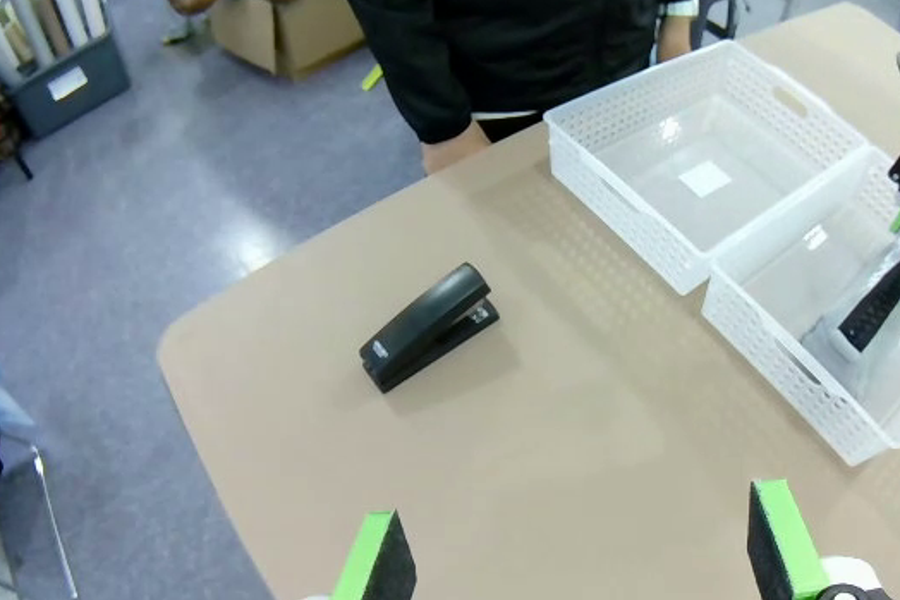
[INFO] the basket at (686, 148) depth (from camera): 25.9 inches
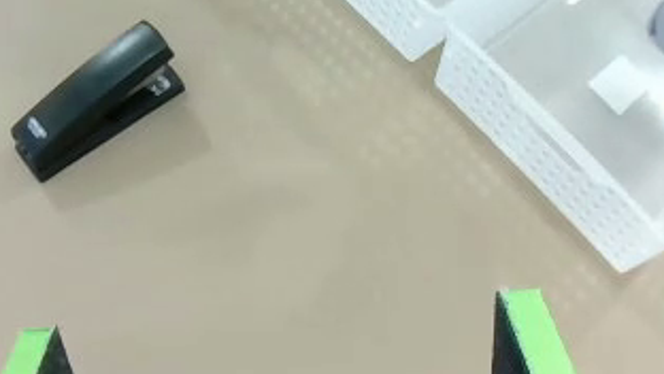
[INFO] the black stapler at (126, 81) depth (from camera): 18.8 inches
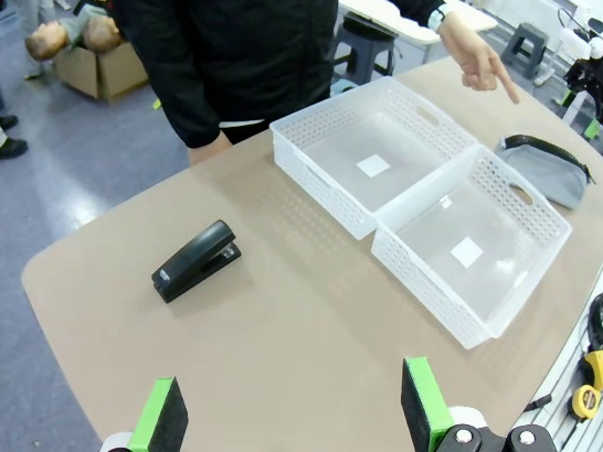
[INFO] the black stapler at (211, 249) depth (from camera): 18.8 inches
